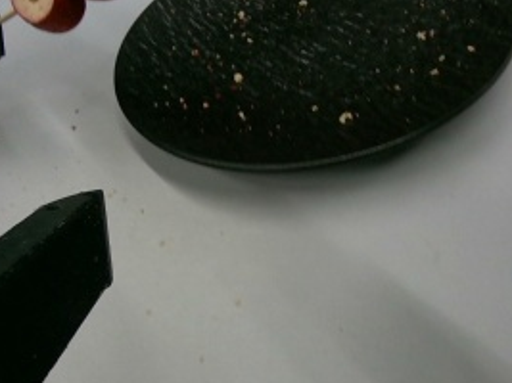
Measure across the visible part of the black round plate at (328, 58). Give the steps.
Physical size: about 19.2 cm
Edge pixels: (119, 52), (511, 52)
Apparent size = 511 - 119 = 392 px
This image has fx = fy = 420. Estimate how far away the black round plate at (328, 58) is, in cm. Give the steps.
Depth = focal length * physical size / apparent size = 420 * 19.2 / 392 = 20.6 cm
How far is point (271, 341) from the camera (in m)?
0.141
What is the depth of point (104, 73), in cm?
26.3
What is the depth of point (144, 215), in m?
0.186
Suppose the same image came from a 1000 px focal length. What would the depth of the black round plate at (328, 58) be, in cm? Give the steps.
Depth = focal length * physical size / apparent size = 1000 * 19.2 / 392 = 49.0 cm
